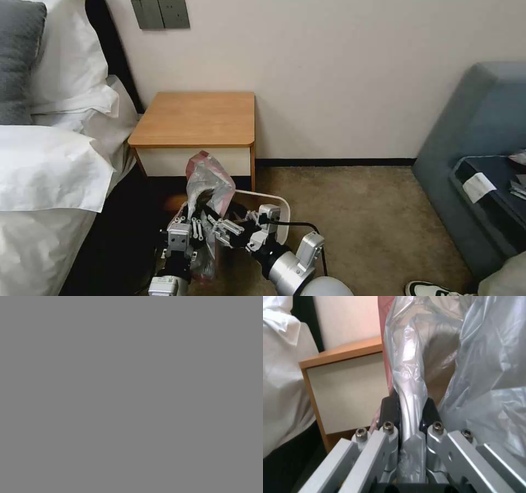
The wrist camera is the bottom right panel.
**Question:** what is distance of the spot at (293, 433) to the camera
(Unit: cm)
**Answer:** Roughly 34.1 cm

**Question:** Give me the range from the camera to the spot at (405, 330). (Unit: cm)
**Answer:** Roughly 12.6 cm

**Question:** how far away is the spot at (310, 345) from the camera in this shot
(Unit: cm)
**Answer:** Roughly 49.8 cm

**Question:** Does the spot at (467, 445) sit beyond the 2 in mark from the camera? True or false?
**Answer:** True

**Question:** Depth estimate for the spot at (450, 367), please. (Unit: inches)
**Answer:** Roughly 5.7 in

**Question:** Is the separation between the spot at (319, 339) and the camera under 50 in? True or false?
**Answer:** True

